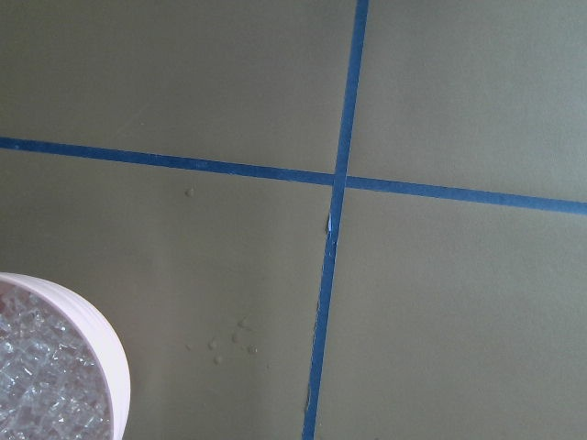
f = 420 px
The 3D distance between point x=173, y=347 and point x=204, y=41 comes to 27.1 cm.
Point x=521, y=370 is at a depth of 36.5 cm.
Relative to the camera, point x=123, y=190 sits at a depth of 37.6 cm.
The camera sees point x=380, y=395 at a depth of 37.2 cm.
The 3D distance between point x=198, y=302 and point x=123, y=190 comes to 12.0 cm.
